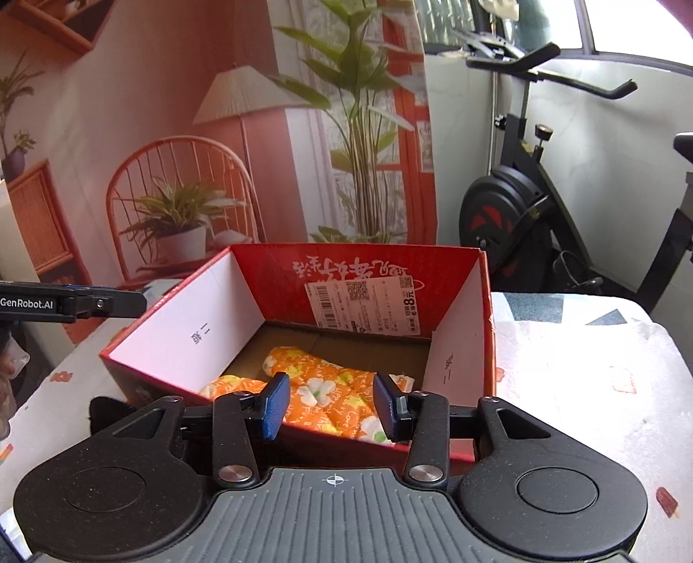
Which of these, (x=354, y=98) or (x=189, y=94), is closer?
(x=189, y=94)

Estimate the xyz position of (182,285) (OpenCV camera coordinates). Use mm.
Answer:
(-168, -20, 336)

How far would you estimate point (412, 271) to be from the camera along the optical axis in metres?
0.333

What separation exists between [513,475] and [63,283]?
109.1 centimetres

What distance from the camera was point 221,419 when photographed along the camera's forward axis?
0.260ft

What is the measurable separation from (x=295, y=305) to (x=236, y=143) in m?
0.521

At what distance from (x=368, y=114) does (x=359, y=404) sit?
0.727m

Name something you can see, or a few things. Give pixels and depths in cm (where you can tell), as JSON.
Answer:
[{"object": "worktop", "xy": [576, 373], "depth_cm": 29.3}, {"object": "exercise bike", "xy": [540, 208], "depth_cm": 74.3}, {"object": "red cardboard box", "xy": [458, 330]}, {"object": "quilted orange mitt", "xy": [329, 399], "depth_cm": 30.5}]

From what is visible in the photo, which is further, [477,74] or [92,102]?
[477,74]

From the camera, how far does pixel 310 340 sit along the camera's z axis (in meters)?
0.416

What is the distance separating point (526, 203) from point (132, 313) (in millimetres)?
991

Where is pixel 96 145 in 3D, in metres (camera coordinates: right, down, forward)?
(-0.604, -0.405, 0.590)

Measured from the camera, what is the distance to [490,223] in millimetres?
1006

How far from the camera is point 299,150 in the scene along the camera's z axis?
0.745 meters

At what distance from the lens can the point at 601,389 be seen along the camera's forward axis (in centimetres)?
26.1

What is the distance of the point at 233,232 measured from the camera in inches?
32.26

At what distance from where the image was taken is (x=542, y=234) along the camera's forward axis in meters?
0.785

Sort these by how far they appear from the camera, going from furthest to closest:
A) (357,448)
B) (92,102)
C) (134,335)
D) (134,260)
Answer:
(134,260) > (92,102) > (134,335) > (357,448)
